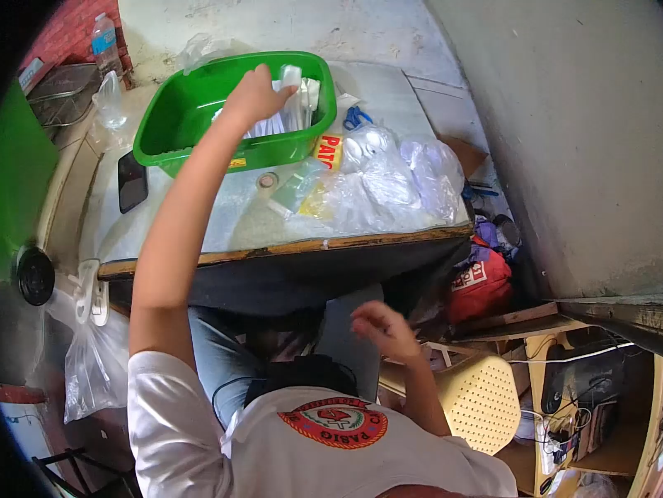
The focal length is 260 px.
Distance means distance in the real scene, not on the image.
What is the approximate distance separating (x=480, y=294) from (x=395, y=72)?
969 mm

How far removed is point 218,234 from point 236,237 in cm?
3.6

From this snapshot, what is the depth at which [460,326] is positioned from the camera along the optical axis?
115.1cm

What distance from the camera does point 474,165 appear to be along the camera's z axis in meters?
1.09

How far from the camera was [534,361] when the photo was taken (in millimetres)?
593

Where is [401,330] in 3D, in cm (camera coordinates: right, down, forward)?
(10.7, 12.8, 37.3)

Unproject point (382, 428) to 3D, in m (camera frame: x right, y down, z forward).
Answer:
(0.057, 0.225, 0.256)

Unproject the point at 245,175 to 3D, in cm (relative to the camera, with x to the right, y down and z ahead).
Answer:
(-17.6, -14.6, 47.9)

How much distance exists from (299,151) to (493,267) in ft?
3.48

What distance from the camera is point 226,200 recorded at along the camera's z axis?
451mm

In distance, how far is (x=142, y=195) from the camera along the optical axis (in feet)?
1.38

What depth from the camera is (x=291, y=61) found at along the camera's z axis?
45.2cm

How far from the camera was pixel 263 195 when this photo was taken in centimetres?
45.4

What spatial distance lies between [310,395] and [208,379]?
1.037 feet

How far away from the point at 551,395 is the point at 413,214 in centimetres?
82.4

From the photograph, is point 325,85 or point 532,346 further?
point 532,346

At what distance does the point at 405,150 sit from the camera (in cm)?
48.9

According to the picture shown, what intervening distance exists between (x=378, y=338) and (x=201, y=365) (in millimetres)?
468

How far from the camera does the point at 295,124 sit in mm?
425
